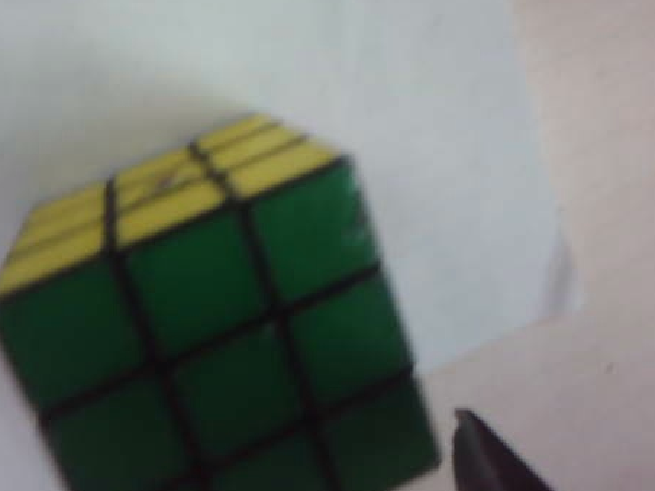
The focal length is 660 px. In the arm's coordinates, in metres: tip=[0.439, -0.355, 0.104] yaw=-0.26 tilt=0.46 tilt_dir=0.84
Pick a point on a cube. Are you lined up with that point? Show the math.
Cube: at (194, 313)
Going straight down, the gripper lands at: (193, 409)
Error right in the picture ≈ -0.001 m
Error up in the picture ≈ 0.015 m
Picture right, in the arm's axes = (cos(yaw), sin(yaw)) = (cos(-0.26), sin(-0.26)) = (0.966, -0.257)
Picture up, in the arm's axes = (-sin(yaw), cos(yaw)) = (0.257, 0.966)
Move = error right · picture right + error up · picture up = -0.001 · (0.966, -0.257) + 0.015 · (0.257, 0.966) = (0.003, 0.015) m
New position = tip + move = (0.439, -0.355) + (0.003, 0.015) = (0.442, -0.340) m
Distance to move = √(0.003² + 0.015²) = 0.015 m
Lined up (within 0.02 m)? 0.015 < 0.02, so yes
